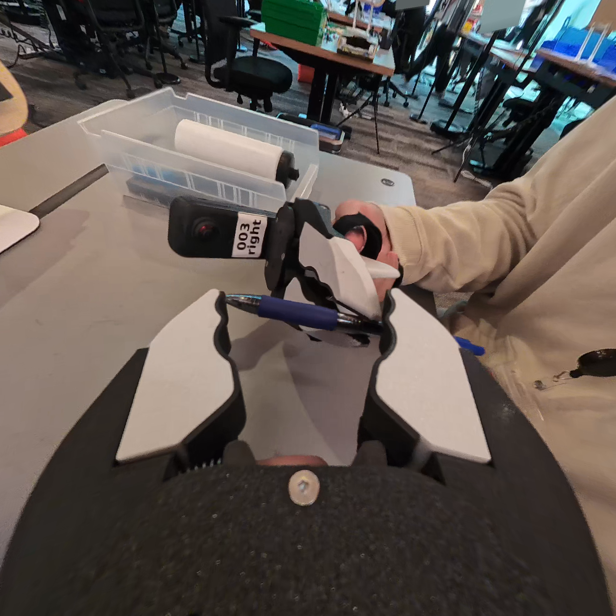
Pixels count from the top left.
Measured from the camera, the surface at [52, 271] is 12.2 inches away.
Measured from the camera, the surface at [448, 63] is 145.5 inches away.
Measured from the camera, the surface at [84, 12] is 73.1 inches away.
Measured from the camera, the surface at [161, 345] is 3.5 inches away.
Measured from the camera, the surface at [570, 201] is 11.2 inches away.
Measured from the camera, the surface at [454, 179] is 95.2 inches away.
